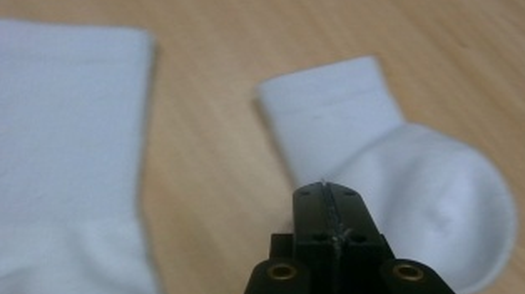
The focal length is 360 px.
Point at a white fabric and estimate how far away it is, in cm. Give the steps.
Position in the image: (432, 186)
Edge pixels: (283, 76), (500, 269)
Size in pixels = sqrt((500 - 283)^2 + (269 - 76)^2) = 290 px
Actual size: about 13.0 cm
Depth = focal length * actual size / size in pixels = 360 * 13.0 / 290 = 16.1 cm
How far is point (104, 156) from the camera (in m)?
0.159
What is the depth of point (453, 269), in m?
0.143
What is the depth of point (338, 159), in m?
0.177
